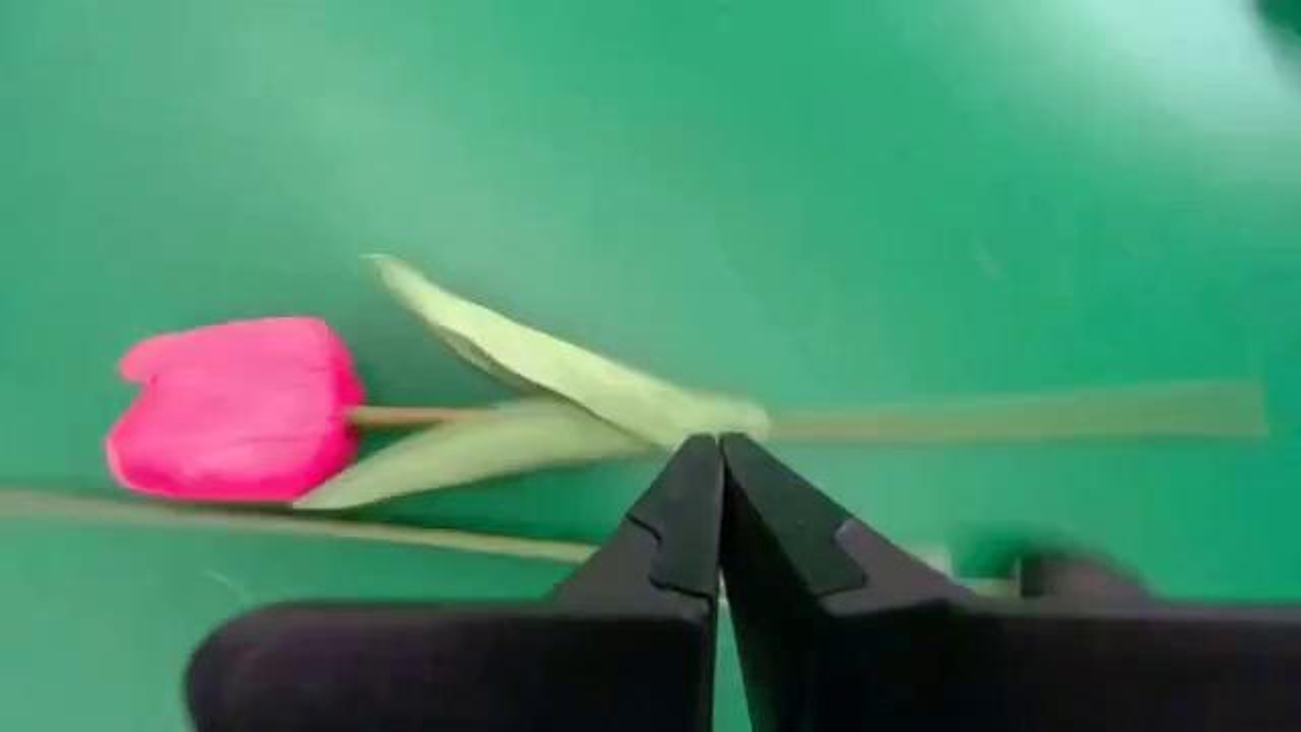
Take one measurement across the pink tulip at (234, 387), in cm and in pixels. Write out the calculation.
True size ≈ 3.6 cm
Edges: (234, 322), (234, 499)
Size in the image = 499 - 322 = 177 px
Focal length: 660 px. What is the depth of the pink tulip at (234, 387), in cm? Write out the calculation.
Distance = focal length × true size / size in the image = 660 × 3.6 / 177 = 13.4 cm
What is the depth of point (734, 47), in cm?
19.4
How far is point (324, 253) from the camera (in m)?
0.163
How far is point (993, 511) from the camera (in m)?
0.208
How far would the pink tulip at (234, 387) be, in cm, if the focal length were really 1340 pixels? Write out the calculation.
Distance = focal length × true size / size in the image = 1340 × 3.6 / 177 = 27.3 cm
